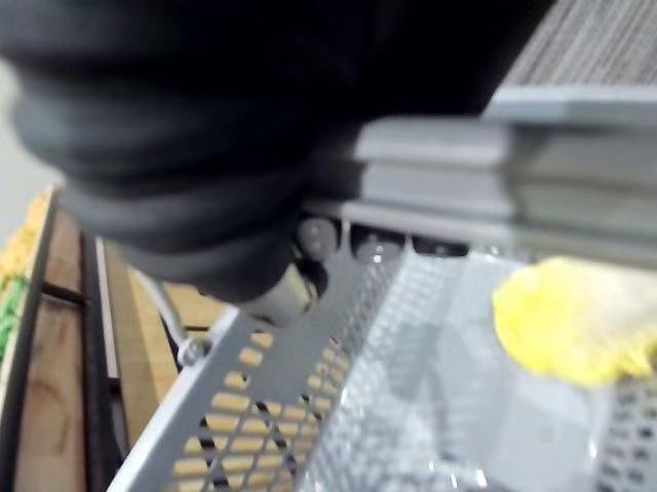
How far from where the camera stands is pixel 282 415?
217 millimetres

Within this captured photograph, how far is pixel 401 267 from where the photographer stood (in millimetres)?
314

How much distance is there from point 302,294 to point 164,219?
49mm

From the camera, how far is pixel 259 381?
0.195 meters

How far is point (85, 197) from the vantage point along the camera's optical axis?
5.4 centimetres

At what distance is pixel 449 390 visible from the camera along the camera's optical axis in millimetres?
251

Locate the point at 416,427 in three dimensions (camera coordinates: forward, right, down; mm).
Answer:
(248, 77, 136)

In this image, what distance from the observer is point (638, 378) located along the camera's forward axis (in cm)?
18.0

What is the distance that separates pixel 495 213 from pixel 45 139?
0.077 metres

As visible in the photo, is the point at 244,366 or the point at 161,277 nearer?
the point at 161,277

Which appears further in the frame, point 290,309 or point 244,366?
point 244,366

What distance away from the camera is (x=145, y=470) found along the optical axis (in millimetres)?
147

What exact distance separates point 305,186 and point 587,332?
21.1cm

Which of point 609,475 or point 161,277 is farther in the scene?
point 609,475

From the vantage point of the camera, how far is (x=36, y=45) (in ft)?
0.118

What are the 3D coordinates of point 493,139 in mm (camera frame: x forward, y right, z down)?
(55, 30, -21)

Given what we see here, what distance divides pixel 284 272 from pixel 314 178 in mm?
24

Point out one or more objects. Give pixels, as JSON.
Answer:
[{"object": "yellow vegetable", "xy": [575, 319]}]
